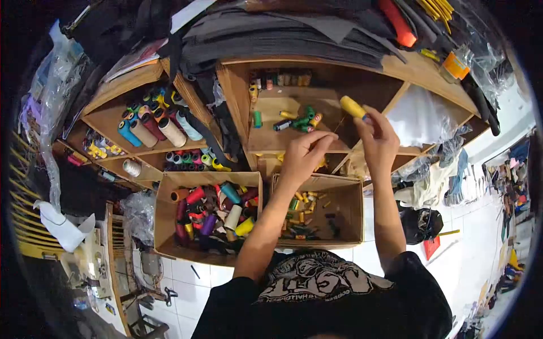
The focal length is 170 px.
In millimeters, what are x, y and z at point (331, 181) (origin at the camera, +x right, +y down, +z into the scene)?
(227, 29, 686)

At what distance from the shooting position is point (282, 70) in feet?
1.702

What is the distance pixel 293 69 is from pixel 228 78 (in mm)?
333

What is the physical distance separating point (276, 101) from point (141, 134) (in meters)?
0.479

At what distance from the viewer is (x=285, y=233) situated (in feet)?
2.818

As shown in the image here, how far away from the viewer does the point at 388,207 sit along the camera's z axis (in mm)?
277

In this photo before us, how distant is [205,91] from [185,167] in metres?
0.479

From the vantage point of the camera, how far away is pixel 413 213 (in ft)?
4.079

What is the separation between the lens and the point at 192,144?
496 millimetres

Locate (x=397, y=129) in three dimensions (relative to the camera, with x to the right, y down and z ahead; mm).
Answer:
(333, -121, 376)

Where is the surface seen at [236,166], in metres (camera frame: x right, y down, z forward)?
(-0.126, -0.025, 0.556)

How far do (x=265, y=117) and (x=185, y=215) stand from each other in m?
0.602

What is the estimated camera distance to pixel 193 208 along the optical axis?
2.525 feet

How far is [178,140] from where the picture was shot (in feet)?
1.440

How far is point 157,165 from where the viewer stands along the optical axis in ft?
2.259

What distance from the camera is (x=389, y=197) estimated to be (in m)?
0.275
